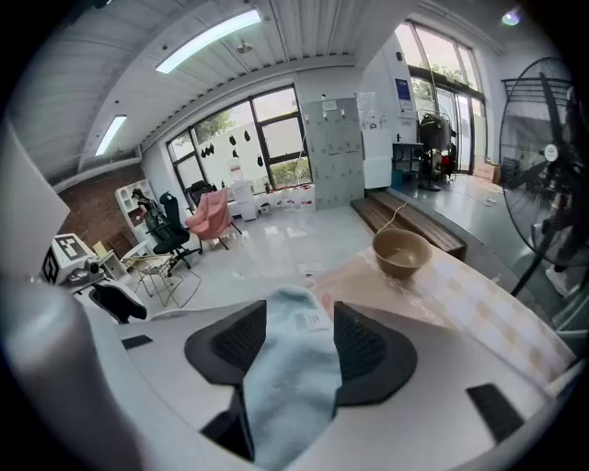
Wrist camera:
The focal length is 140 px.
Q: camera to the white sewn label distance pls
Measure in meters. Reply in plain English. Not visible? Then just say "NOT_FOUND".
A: I'd say 0.19m.
